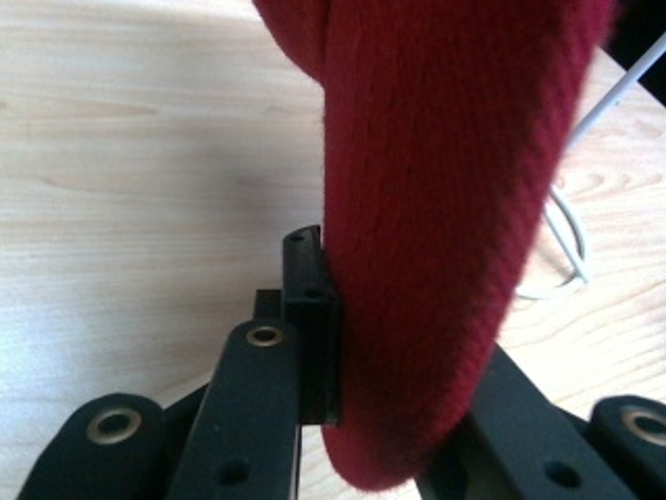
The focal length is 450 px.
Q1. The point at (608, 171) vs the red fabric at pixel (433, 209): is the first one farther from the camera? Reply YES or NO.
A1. YES

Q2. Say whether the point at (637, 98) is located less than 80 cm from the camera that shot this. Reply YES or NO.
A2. YES

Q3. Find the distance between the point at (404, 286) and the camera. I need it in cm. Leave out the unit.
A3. 6.2

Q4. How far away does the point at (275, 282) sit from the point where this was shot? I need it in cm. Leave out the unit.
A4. 20.6

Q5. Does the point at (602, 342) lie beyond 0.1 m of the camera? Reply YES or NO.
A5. YES

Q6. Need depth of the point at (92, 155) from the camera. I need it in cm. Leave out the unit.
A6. 20.7

